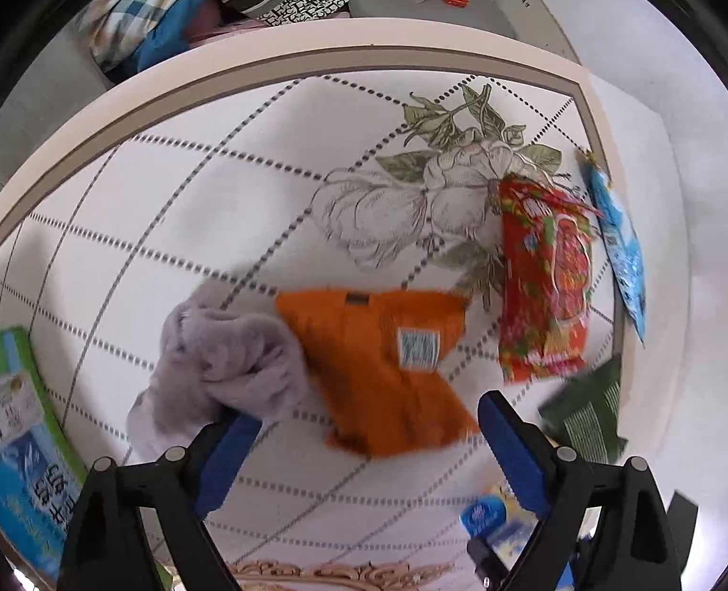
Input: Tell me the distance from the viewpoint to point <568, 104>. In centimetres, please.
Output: It's roughly 14.9cm from the lens.
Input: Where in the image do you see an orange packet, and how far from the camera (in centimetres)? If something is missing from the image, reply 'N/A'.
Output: <380, 368>, 10.6cm
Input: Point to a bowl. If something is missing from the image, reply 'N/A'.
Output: N/A
